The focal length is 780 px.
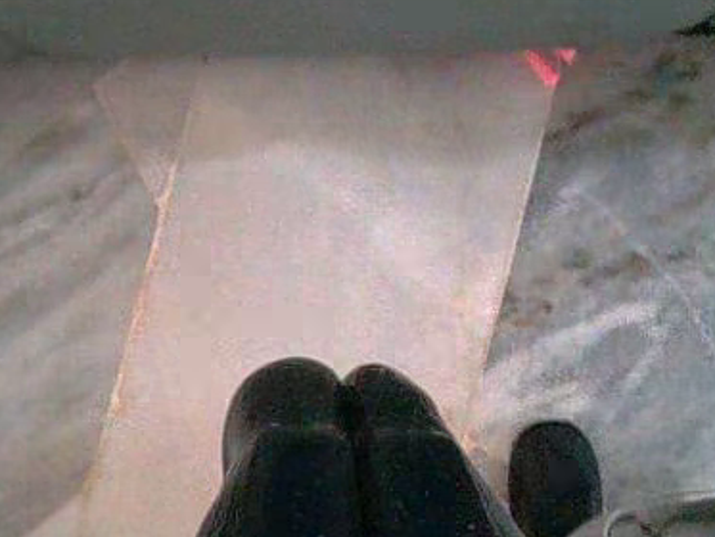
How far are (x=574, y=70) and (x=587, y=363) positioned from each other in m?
0.247

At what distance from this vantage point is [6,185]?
733mm

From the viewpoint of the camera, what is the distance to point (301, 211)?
2.279 feet

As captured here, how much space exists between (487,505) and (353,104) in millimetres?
655

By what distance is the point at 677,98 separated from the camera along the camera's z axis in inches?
26.72

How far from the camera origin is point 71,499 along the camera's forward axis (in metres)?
0.676

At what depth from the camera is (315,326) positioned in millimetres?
677

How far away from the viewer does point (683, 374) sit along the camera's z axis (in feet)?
2.109

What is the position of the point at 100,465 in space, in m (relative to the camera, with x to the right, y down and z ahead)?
(-0.234, 0.178, 0.678)

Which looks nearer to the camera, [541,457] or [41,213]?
[541,457]

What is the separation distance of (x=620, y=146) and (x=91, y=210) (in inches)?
18.48

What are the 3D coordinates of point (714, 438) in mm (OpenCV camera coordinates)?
(279, 135, 633)

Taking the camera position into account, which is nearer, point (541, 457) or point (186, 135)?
point (541, 457)

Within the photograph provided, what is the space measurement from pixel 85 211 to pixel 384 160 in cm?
28.2

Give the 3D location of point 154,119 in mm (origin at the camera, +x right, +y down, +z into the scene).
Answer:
(-190, -138, 722)

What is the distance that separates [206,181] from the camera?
708 millimetres

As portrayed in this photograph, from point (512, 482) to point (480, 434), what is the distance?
0.047 metres

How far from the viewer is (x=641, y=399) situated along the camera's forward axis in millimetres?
643

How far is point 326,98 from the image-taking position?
0.708 meters

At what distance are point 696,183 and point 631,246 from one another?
7.2 cm
